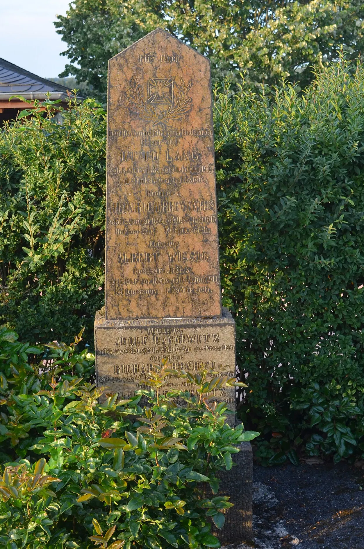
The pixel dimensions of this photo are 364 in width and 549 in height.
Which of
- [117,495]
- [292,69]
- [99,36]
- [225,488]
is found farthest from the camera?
[99,36]

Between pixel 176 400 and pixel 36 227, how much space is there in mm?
1468

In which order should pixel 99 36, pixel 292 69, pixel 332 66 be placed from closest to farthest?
pixel 332 66 → pixel 292 69 → pixel 99 36

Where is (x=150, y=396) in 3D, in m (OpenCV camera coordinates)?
(-0.15, 0.59, 3.31)

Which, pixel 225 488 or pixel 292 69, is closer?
pixel 225 488

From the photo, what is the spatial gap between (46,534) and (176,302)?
154cm

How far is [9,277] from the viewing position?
4649mm

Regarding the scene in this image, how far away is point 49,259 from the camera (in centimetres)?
458

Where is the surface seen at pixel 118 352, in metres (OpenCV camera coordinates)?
(-0.36, 0.44, 3.85)

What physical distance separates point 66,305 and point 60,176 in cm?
87

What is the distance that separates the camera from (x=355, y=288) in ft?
14.6

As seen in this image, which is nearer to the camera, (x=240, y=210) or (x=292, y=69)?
(x=240, y=210)

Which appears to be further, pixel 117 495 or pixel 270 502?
pixel 270 502

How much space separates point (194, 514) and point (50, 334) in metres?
2.02

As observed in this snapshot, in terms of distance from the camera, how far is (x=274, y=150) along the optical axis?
14.4 feet

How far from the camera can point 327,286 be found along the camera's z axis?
4.43 m

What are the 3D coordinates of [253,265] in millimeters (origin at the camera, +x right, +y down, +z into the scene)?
(482, -64, 4568)

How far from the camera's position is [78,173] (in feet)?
14.6

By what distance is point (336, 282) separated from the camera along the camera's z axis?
439 cm

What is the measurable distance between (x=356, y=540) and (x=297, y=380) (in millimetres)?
1210

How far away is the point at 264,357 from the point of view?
15.3ft

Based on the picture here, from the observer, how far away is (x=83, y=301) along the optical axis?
460 centimetres

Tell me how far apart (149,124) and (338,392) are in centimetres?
219
